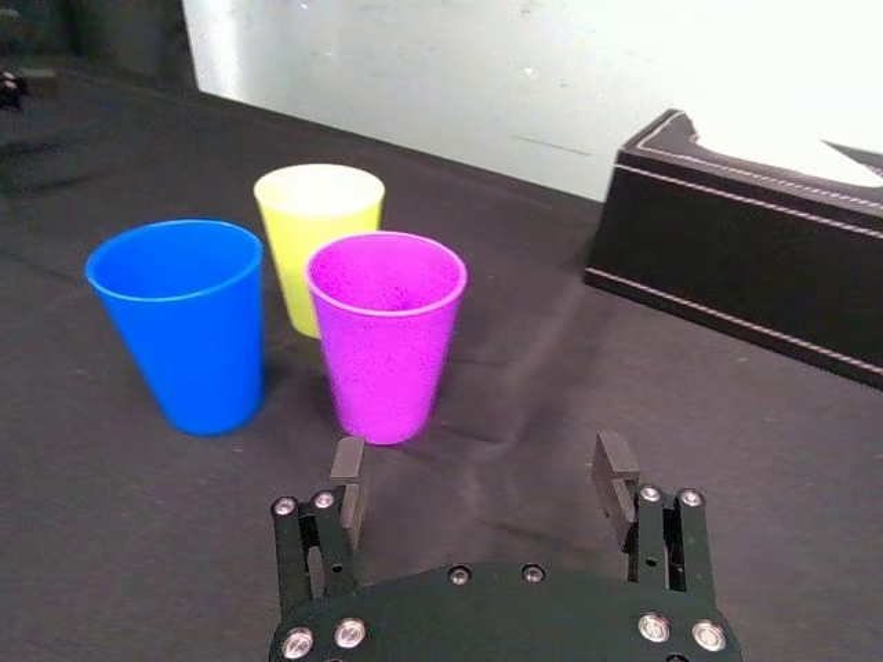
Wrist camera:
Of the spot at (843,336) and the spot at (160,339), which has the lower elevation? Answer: the spot at (843,336)
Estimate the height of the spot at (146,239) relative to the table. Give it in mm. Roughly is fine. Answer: roughly 76 mm
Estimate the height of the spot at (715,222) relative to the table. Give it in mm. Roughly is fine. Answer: roughly 69 mm
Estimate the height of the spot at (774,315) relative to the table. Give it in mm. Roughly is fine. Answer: roughly 25 mm
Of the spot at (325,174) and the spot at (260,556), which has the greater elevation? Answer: the spot at (325,174)
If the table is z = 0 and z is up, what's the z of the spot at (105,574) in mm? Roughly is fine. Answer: roughly 0 mm
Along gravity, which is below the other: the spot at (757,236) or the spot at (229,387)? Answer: the spot at (229,387)
